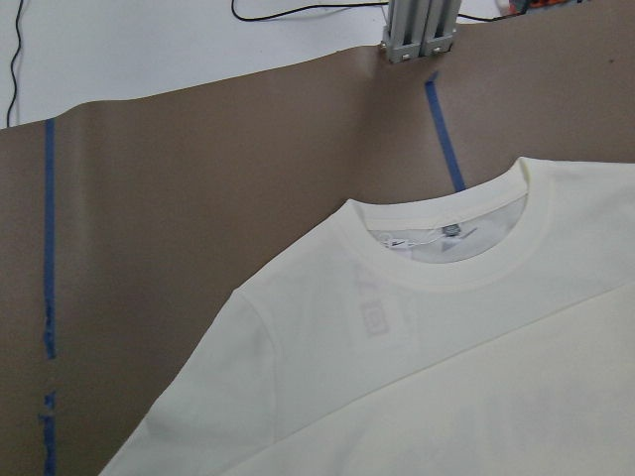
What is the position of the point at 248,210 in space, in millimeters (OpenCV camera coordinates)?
(-68, -25, 442)

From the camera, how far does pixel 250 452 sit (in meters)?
0.372

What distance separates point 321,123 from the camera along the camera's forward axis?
46.5 centimetres

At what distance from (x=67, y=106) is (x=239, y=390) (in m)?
0.477

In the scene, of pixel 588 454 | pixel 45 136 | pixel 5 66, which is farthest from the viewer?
pixel 5 66

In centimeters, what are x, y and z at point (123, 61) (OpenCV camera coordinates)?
(-27.4, -24.5, 64.3)

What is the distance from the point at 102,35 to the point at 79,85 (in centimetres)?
8.8

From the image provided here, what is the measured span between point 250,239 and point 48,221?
0.206 m

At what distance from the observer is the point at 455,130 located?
1.482 feet

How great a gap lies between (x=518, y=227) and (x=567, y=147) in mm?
98

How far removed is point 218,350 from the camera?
1.309ft

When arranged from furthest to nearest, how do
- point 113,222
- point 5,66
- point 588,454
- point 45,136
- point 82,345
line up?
point 5,66, point 45,136, point 113,222, point 82,345, point 588,454

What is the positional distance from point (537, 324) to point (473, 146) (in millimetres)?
176

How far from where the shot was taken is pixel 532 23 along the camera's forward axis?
1.587 ft

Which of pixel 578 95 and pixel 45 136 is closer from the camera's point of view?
pixel 578 95

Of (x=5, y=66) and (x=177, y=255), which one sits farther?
(x=5, y=66)

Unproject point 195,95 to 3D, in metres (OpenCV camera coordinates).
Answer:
(-0.130, -0.150, 0.487)

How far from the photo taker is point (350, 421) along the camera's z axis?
37.2 centimetres

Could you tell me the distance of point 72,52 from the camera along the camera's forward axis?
656 millimetres

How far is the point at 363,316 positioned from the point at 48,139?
0.378 metres

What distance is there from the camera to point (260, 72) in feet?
1.607

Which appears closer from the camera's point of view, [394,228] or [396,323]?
[396,323]

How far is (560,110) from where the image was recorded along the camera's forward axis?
0.450m
